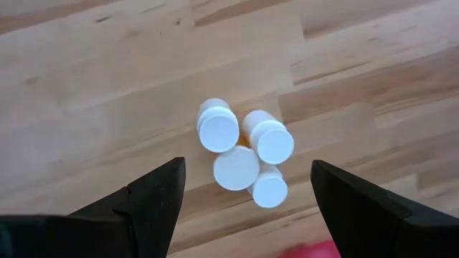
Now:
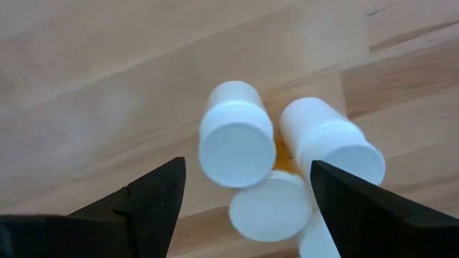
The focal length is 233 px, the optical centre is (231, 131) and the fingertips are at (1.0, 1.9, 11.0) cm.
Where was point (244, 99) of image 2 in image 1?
[222, 106]
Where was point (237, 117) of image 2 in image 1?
[220, 114]
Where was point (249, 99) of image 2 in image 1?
[225, 107]
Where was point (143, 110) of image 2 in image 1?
[155, 115]
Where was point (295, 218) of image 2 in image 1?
[250, 174]
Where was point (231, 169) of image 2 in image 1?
[216, 141]
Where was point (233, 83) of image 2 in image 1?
[214, 99]
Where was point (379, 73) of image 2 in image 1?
[299, 97]
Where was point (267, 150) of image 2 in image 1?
[235, 131]
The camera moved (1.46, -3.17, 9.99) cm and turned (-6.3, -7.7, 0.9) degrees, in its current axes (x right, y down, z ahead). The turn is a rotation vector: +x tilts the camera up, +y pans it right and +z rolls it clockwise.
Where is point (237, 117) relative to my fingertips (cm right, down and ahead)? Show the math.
Same point in image 1: (220, 114)
Lens distortion: small
With the camera's turn undone = (220, 114) rotated by (6.3, 7.7, -0.9) degrees = (251, 88)
Parallax in y = 88 - 117 = -29 px
Pixels from centre = 88 - 131 = -43 px
Depth = (focal length × move down - pixels from centre × move ahead) / parallax = (233 × (-3.17) - (-43) × 9.99) / (-29) = (-738.61 - (-429.57)) / (-29) = -309.04 / (-29) = 10.7 cm
Right of the camera = (x - centre x) × depth / focal length = (237 - 231) × 10.7 / 233 = 0.3 cm
Down from the camera = (y - centre y) × depth / focal length = (117 - 131) × 10.7 / 233 = -0.6 cm
Offset = (right, down, depth) - fingertips = (0.3, -0.6, 10.7) - (1.0, 1.9, 11.0) = (-0.7, -2.5, -0.3) cm
Between the fingers? no
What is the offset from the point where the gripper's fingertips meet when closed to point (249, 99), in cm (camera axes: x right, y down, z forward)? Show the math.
Same point in image 1: (225, 107)
Lens distortion: small
With the camera's turn undone = (225, 107) rotated by (6.3, 7.7, -0.9) degrees = (256, 80)
Parallax in y = 80 - 99 = -19 px
Pixels from centre = 80 - 131 = -51 px
Depth = (focal length × move down - pixels from centre × move ahead) / parallax = (233 × (-3.17) - (-51) × 9.99) / (-19) = (-738.61 - (-509.49)) / (-19) = -229.12 / (-19) = 12.1 cm
Right of the camera = (x - centre x) × depth / focal length = (249 - 231) × 12.1 / 233 = 0.9 cm
Down from the camera = (y - centre y) × depth / focal length = (99 - 131) × 12.1 / 233 = -1.7 cm
Offset = (right, down, depth) - fingertips = (0.9, -1.7, 12.1) - (1.0, 1.9, 11.0) = (-0.1, -3.6, 1.1) cm
Between the fingers? no
